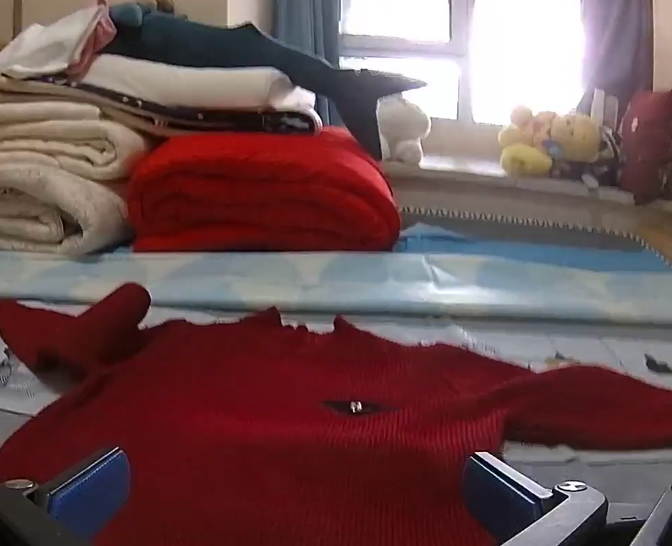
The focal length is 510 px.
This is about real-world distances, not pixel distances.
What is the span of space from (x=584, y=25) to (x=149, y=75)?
173.8cm

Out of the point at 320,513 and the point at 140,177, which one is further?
the point at 140,177

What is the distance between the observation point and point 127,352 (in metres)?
0.613

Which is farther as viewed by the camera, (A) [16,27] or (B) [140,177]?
(A) [16,27]

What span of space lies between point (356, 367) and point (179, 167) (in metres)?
0.609

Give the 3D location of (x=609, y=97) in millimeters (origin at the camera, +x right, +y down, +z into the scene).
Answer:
(1092, -722, 1758)

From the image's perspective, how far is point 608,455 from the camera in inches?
18.13

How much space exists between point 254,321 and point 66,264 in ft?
1.845

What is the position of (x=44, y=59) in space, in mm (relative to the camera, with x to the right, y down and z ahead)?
(-709, -561, 1058)

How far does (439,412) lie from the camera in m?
0.517

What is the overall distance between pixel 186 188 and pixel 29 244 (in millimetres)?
430

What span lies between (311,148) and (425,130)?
650 millimetres

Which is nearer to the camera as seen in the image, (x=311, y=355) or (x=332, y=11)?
(x=311, y=355)

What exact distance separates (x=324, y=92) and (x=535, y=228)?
73.1 centimetres

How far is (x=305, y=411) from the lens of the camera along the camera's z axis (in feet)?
1.716

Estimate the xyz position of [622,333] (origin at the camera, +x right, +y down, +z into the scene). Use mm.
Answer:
(487, 89, 767)

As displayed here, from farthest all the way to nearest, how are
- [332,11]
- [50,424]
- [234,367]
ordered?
[332,11] > [234,367] > [50,424]

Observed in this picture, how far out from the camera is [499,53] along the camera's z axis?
84.64 inches

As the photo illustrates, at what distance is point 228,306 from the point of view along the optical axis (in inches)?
32.06

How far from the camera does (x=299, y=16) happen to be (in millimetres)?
1920

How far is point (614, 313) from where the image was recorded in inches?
32.12

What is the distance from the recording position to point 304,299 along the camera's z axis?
828mm

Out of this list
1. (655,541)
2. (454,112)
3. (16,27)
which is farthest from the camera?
(454,112)
